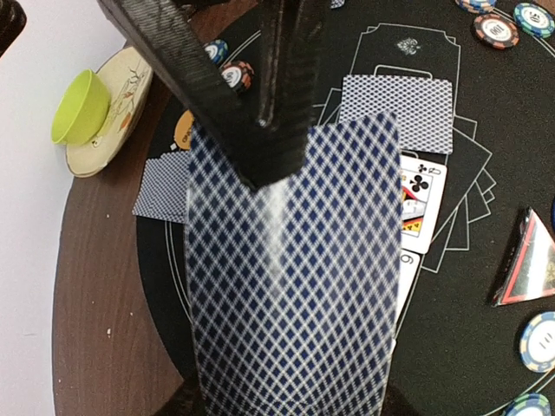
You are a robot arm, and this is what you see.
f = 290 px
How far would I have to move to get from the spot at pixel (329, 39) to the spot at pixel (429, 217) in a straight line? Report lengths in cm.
17.8 centimetres
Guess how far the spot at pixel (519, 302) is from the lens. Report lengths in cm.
14.2 centimetres
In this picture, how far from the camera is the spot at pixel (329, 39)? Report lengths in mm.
229 millimetres
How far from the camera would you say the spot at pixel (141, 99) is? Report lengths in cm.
28.6 centimetres
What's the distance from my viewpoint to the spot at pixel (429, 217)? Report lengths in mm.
174 millimetres
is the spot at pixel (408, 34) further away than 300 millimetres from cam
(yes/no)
no
